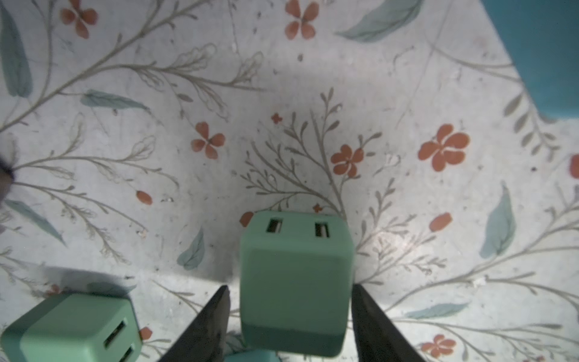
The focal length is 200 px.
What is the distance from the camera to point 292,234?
0.240 ft

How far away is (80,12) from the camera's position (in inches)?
2.97

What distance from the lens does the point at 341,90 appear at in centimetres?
7.5

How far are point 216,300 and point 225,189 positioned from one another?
0.138 ft

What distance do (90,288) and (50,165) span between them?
0.221 feet

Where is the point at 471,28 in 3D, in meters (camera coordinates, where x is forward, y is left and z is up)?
(0.066, -0.059, 0.046)

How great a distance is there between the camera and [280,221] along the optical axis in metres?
0.083

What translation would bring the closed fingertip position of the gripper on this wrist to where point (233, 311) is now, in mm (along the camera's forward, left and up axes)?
(16, 30, -15)

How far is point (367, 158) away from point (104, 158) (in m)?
0.115

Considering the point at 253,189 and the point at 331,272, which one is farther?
the point at 253,189

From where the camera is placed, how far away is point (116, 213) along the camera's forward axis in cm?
9.9

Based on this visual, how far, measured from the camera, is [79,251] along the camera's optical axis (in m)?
0.109

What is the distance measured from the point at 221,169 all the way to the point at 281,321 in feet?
0.194

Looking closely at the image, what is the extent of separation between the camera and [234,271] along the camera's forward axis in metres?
0.103

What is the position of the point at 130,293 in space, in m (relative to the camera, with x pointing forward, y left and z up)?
(0.114, 0.089, -0.059)

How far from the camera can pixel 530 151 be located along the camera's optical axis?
0.245 ft

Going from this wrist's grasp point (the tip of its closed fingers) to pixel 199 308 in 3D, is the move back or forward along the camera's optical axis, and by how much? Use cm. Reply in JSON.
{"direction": "forward", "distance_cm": 1.8}

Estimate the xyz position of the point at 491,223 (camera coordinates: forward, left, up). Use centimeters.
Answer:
(8.4, -8.3, -1.7)

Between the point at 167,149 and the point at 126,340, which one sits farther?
the point at 126,340

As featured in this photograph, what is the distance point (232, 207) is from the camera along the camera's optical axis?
0.093 metres

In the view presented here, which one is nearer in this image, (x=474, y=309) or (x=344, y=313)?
(x=344, y=313)

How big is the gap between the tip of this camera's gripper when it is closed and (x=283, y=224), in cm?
3.8

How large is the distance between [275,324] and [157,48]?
104 mm

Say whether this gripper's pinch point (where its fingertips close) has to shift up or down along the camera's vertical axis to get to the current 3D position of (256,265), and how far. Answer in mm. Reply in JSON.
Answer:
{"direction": "up", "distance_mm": 24}
